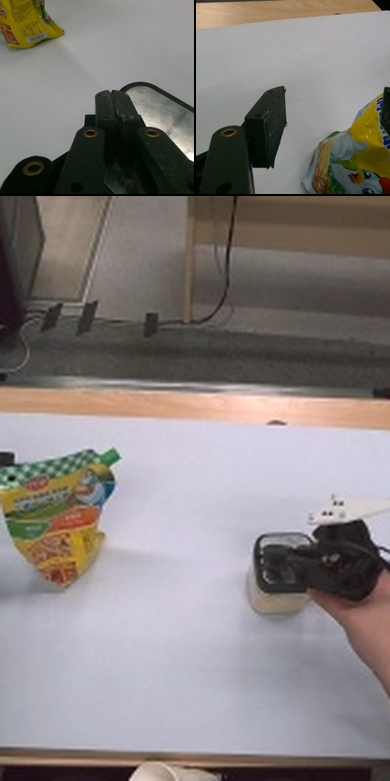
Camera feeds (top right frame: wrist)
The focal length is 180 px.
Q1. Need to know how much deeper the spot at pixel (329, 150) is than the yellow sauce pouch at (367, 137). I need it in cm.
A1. 3.2

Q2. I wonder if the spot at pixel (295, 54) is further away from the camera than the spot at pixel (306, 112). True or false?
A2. true

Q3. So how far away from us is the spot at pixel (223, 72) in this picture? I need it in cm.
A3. 24.7

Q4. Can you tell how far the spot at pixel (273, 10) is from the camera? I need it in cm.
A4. 38.5

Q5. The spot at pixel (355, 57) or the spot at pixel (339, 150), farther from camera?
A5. spot at pixel (355, 57)

